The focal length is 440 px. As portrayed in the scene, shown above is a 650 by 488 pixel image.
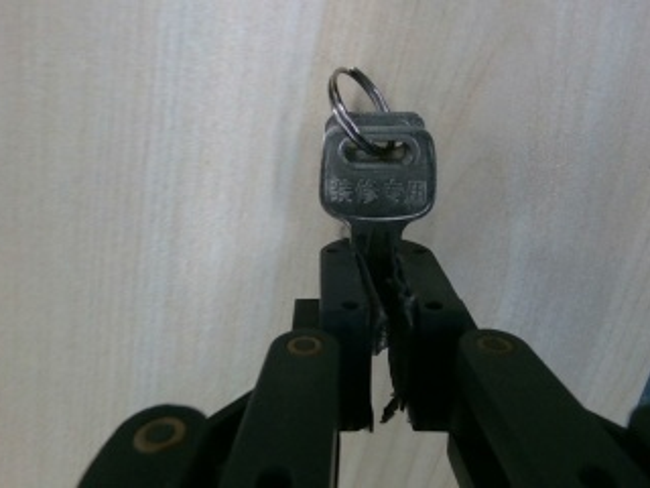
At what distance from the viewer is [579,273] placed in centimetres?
11.8

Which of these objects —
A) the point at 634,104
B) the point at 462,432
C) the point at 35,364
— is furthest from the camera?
the point at 35,364

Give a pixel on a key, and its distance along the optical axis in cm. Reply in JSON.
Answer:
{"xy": [374, 177], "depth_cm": 8.2}

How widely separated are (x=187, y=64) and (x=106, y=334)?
0.078m

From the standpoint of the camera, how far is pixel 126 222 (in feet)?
0.393

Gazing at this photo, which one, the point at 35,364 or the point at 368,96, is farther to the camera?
the point at 35,364

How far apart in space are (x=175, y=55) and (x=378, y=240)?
69 mm

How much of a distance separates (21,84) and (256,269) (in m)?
0.075

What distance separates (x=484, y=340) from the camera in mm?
71

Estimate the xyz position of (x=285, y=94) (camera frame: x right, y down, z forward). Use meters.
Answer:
(-0.010, -0.037, 0.110)

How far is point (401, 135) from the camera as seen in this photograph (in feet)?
0.264

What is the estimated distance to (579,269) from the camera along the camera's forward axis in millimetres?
117

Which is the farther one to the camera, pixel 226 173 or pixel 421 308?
pixel 226 173

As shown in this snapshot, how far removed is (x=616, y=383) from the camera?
12.5 centimetres

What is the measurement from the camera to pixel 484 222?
11.5 centimetres

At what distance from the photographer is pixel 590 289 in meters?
0.119

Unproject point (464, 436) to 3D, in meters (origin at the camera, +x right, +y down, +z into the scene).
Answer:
(0.023, 0.031, 0.071)

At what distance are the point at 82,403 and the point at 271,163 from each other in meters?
0.092
